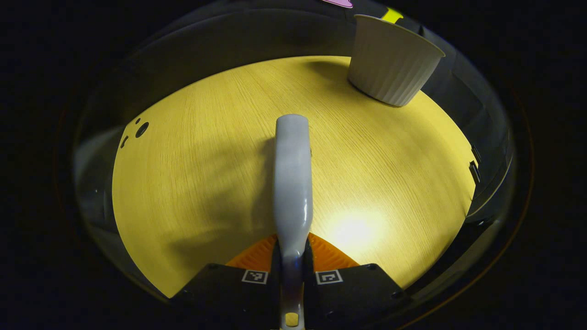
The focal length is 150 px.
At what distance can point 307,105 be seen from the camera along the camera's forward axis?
8.92 inches

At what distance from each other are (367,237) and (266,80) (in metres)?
0.36

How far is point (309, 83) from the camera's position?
0.839 feet

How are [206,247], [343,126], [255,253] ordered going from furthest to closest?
1. [343,126]
2. [206,247]
3. [255,253]

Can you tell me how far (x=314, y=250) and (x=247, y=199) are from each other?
0.10 m

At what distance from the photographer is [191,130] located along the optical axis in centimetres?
20.0

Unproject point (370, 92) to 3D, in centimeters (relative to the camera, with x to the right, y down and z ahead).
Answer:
(16.5, -18.0, 24.2)

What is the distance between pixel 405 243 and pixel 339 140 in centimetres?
20.6

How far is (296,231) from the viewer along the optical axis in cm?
10.5

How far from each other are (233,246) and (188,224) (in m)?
0.07

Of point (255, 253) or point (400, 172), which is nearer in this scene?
point (255, 253)

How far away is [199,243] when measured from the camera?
0.447 ft

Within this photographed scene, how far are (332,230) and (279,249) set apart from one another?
75 mm

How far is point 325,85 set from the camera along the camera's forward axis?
0.26m

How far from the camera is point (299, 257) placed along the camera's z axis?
0.10 meters

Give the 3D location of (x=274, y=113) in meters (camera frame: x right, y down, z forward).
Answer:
(-0.030, -0.096, 0.216)

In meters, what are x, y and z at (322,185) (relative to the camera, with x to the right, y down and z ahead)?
(0.035, 0.025, 0.174)

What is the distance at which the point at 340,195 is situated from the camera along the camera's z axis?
170 millimetres

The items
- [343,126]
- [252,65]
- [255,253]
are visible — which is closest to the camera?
[255,253]

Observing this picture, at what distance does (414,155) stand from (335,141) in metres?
0.16

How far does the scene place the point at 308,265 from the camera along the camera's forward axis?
81 mm

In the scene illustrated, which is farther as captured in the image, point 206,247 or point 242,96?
point 242,96

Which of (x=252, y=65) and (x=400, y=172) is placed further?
(x=252, y=65)
